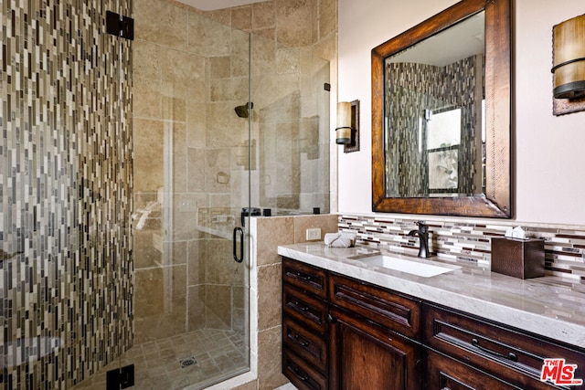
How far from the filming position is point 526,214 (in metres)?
1.34

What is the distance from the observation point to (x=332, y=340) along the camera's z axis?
162 cm

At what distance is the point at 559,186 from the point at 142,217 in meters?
2.10

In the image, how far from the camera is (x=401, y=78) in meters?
1.92

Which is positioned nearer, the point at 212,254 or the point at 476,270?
the point at 476,270

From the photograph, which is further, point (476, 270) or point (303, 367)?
point (303, 367)

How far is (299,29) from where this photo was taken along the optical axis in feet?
9.03

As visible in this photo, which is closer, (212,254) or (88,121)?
(88,121)

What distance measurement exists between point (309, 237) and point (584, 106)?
63.1 inches

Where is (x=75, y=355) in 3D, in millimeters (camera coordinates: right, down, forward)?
(-1146, 849, 1556)

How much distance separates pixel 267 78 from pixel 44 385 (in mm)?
2258

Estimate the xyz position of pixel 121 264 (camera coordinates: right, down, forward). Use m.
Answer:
(-0.99, 0.40, 1.69)

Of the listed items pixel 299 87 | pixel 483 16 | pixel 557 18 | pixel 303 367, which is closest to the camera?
pixel 557 18

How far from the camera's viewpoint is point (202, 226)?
1994mm

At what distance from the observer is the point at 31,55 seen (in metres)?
1.39

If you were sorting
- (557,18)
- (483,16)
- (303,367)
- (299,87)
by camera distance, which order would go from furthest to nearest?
(299,87) > (303,367) > (483,16) > (557,18)

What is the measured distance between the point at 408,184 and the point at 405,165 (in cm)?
12

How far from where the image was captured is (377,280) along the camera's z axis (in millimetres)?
1333

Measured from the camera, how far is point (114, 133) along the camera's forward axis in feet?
5.49

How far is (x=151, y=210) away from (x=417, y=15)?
6.63ft

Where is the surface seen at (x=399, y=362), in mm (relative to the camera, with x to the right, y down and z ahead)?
(452, 704, 1239)

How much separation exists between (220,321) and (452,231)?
1595 millimetres

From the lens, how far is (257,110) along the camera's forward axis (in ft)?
7.19
